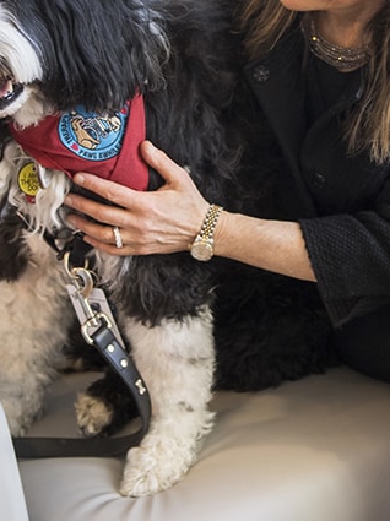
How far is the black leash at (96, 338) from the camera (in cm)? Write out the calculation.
Endpoints: (78, 235), (39, 459)
Real span ~ 33.8 cm
Span in the image = sqrt((78 - 39)**2 + (459 - 235)**2) = 227 px
Focal length ~ 1110 px
Depth = focal length * real span / span in the image = 1110 * 33.8 / 227 = 165.3 cm
